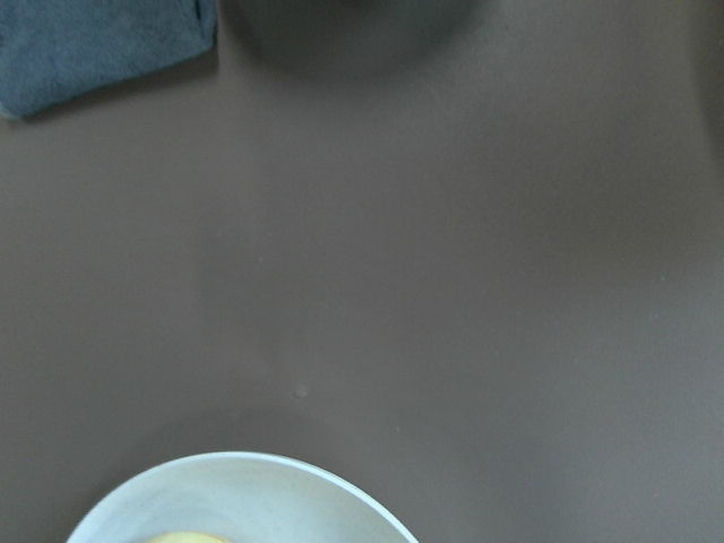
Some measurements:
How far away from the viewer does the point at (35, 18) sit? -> Roughly 280mm.
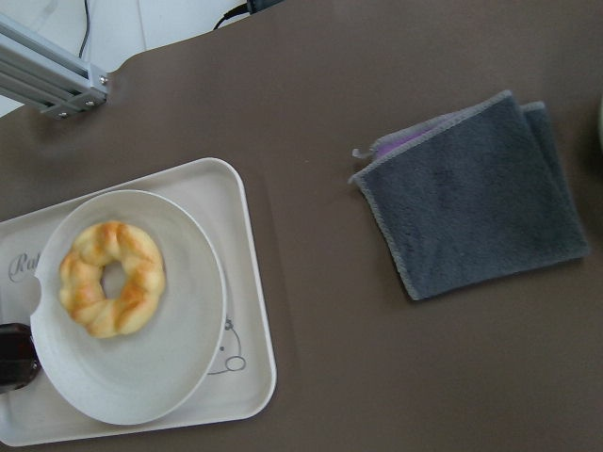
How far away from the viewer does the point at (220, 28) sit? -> Roughly 402mm.
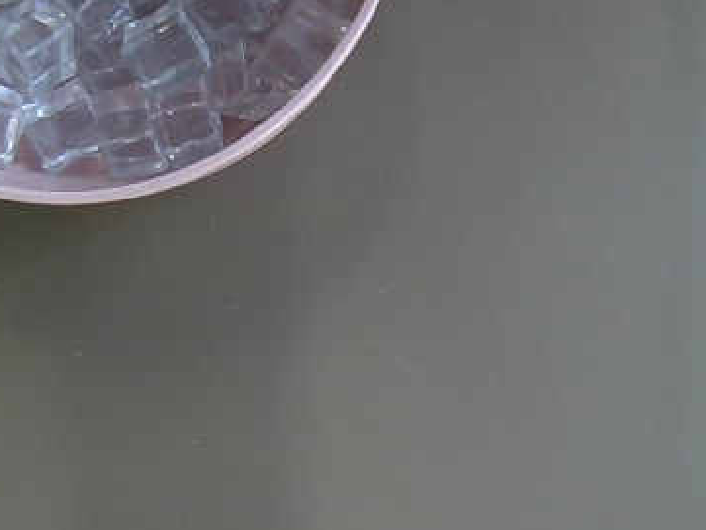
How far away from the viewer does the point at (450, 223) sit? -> Roughly 343mm.
